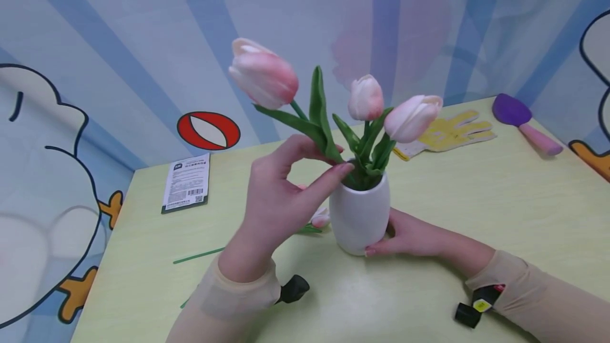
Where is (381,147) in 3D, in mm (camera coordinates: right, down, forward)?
(78, -27, 253)

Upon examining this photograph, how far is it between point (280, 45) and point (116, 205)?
1.808 feet

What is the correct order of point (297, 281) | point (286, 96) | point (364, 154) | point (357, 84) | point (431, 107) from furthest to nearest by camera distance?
point (297, 281) > point (364, 154) > point (357, 84) > point (431, 107) > point (286, 96)

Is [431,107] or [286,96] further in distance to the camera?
[431,107]

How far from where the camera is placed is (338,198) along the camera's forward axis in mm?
284

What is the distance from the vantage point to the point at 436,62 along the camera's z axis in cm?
52.8

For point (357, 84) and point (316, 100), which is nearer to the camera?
point (316, 100)

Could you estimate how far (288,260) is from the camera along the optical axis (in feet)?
1.504

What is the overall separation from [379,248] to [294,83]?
303 mm

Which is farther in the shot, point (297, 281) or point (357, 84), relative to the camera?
point (297, 281)

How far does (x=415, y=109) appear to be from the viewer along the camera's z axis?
19.0 centimetres

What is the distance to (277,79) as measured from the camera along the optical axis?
145 millimetres

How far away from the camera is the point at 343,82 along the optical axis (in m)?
0.529

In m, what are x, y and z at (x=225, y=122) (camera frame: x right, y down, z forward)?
(-0.188, -0.127, 0.577)

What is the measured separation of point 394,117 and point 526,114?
57.8 cm

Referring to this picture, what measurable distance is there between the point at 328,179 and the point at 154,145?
54.7cm

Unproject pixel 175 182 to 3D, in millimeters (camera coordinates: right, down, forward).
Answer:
(-321, 30, 607)

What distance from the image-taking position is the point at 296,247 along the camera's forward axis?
0.468 meters

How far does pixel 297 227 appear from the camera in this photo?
0.797ft

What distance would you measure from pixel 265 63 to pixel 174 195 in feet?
1.796

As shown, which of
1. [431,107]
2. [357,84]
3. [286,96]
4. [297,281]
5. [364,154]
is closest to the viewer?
[286,96]

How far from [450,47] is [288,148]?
0.504 m

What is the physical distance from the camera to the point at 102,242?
525mm
